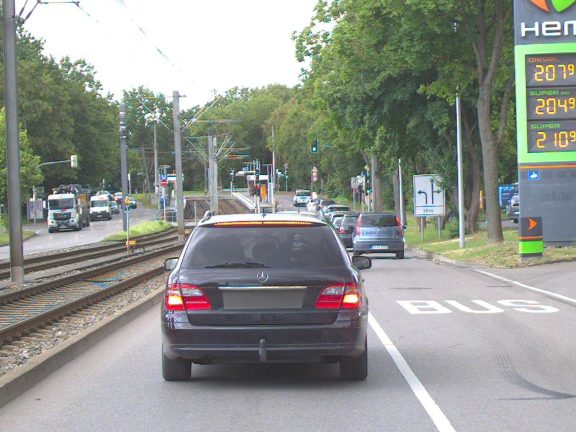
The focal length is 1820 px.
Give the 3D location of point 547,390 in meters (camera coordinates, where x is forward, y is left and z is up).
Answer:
(15.46, -2.22, -1.48)

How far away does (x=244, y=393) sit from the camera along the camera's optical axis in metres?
15.5

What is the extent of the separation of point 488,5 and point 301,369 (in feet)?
139

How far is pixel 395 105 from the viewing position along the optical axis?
70.5 meters

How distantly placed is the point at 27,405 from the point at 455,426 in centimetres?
350

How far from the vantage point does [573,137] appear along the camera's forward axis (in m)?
48.6

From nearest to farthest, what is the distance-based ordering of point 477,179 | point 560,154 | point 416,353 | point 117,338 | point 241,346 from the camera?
1. point 241,346
2. point 416,353
3. point 117,338
4. point 560,154
5. point 477,179

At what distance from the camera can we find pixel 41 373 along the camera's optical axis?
15581mm

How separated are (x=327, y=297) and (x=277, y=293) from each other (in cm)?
41

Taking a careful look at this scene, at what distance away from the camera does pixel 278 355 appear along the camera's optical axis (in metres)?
14.4

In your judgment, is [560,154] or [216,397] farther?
[560,154]

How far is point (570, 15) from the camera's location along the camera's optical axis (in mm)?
48647

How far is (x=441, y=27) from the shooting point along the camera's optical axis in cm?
5318

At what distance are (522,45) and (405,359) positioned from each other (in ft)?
122

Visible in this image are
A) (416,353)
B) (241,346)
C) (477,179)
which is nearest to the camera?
(241,346)

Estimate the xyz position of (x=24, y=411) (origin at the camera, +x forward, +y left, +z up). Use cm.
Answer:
(1396, 203, -149)

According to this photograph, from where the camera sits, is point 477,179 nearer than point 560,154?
No

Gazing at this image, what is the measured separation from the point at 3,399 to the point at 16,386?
115 cm

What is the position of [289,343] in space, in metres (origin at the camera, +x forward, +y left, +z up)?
(14.50, -0.01, -1.01)

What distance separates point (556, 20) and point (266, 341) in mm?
35547

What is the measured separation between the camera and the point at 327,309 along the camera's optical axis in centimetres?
1447

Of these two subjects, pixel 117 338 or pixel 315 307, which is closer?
pixel 315 307

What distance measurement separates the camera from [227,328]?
14.4 meters
